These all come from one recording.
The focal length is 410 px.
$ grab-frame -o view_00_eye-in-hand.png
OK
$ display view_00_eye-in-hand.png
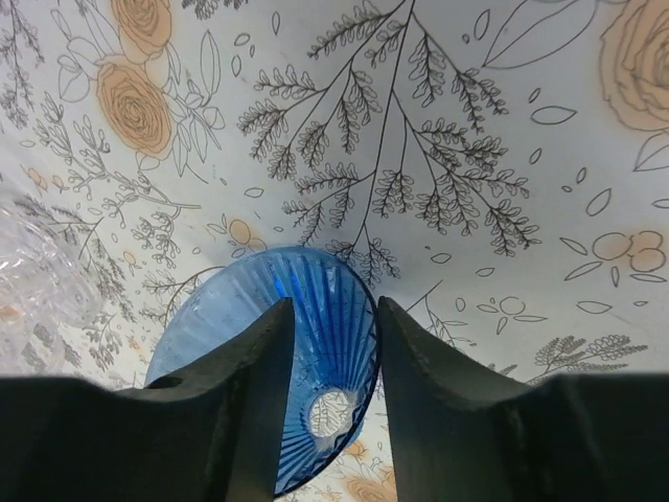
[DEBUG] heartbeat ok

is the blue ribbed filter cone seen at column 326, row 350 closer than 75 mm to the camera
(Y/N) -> N
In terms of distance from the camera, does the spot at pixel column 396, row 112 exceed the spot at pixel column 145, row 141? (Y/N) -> N
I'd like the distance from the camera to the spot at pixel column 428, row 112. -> 117 mm
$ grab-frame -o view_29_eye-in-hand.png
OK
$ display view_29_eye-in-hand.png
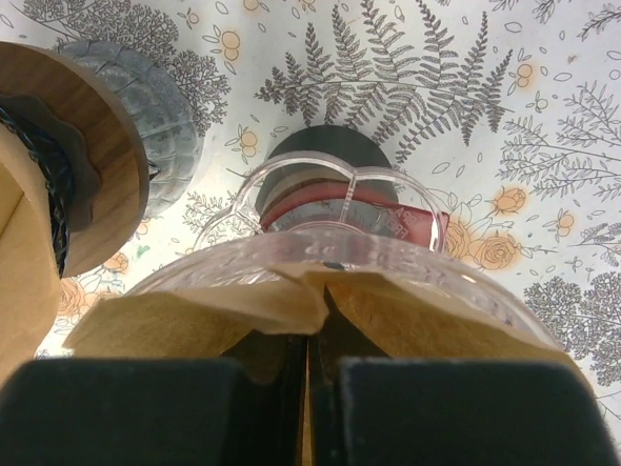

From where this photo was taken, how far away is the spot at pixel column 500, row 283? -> 306 mm
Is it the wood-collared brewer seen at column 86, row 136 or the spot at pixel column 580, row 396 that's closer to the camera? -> the spot at pixel column 580, row 396
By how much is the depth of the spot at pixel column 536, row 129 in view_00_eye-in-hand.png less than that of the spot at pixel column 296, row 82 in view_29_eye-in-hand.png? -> 150 mm
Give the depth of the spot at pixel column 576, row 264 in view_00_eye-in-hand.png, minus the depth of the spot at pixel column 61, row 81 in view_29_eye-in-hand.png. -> -34 mm
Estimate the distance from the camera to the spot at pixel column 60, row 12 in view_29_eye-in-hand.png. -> 244 mm
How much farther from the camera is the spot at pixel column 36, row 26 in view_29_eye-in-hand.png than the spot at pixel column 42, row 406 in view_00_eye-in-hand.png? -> 215 mm
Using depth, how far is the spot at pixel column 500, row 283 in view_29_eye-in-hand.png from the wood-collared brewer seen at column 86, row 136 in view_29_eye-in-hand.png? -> 282 mm
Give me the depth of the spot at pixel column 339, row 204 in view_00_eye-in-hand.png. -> 149 mm
